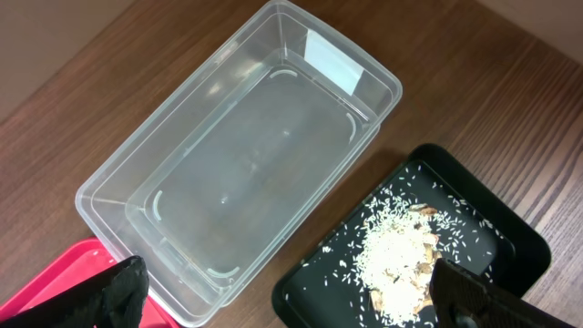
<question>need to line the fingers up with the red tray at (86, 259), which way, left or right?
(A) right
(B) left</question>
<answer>B</answer>
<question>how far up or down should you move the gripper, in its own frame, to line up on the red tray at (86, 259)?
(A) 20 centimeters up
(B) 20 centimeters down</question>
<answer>B</answer>
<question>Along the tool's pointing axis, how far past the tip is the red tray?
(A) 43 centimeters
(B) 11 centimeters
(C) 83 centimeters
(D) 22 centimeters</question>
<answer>D</answer>
